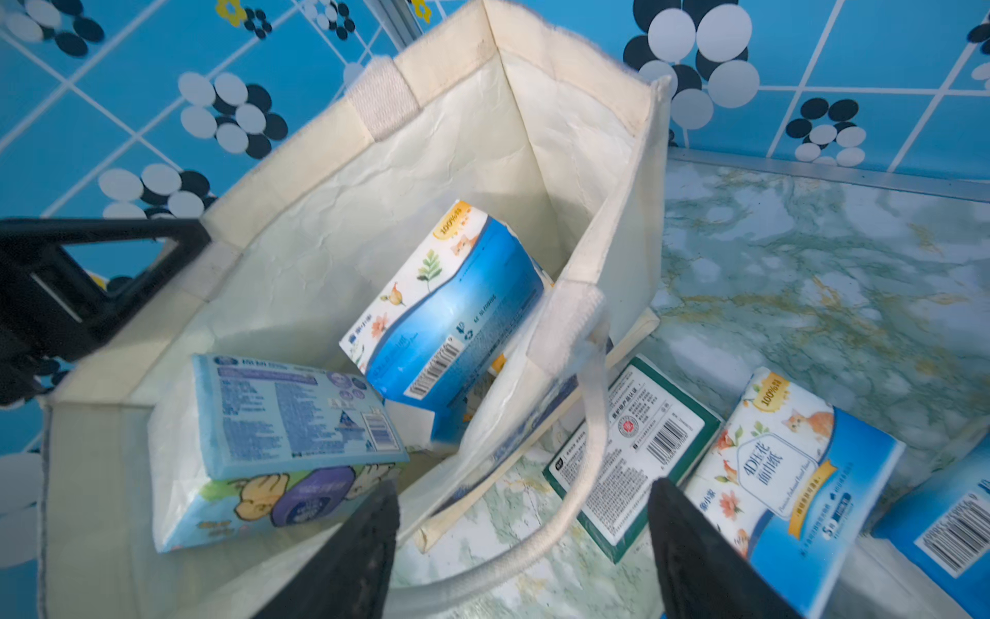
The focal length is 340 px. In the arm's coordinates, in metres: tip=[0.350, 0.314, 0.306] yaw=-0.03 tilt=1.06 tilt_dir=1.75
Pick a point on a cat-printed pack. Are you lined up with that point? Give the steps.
Cat-printed pack: pixel (789, 480)
Where the gripper would land, going straight down: (614, 524)
Offset right in the picture: about 0.127 m
Offset up in the picture: about 0.025 m
Picture right, in the arm's axes = (cos(yaw), sin(yaw)) = (cos(-0.03), sin(-0.03)) = (1.000, -0.030)
Picture up, in the arm's axes = (-sin(yaw), cos(yaw)) = (0.030, 1.000)
Move = offset right * picture right + offset up * picture up = 0.127 * (1.000, -0.030) + 0.025 * (0.030, 1.000) = (0.128, 0.021) m
New position = tip + move = (0.350, 0.314) + (0.128, 0.021) = (0.478, 0.335) m
Length of the move = sqrt(0.128^2 + 0.021^2) = 0.130 m
Lined up (within 0.02 m)? 0.130 >= 0.02, so no
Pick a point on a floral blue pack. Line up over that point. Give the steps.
Floral blue pack: pixel (273, 441)
Where the gripper would land, going straight down: (614, 524)
Offset right in the picture: about -0.185 m
Offset up in the picture: about 0.037 m
Picture right, in the arm's axes = (cos(yaw), sin(yaw)) = (cos(-0.03), sin(-0.03)) = (1.000, -0.030)
Picture up, in the arm's axes = (-sin(yaw), cos(yaw)) = (0.030, 1.000)
Move = offset right * picture right + offset up * picture up = -0.185 * (1.000, -0.030) + 0.037 * (0.030, 1.000) = (-0.184, 0.043) m
New position = tip + move = (0.350, 0.314) + (-0.184, 0.043) = (0.166, 0.357) m
Length of the move = sqrt((-0.184)^2 + 0.043^2) = 0.189 m
Lined up to begin with (within 0.02 m)? 0.189 >= 0.02, so no
